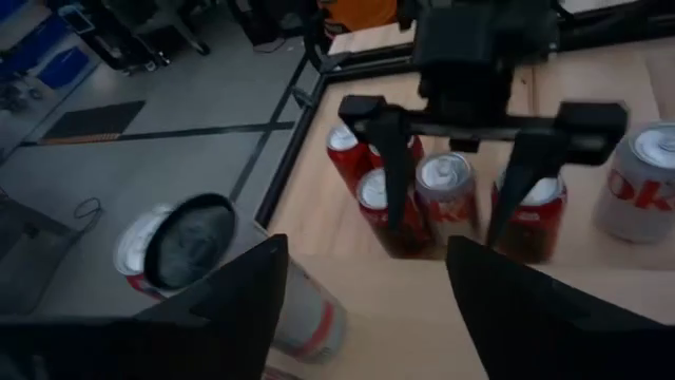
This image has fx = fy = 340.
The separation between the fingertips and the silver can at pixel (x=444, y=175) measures 26.1 cm.
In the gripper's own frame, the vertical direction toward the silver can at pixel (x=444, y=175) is down.
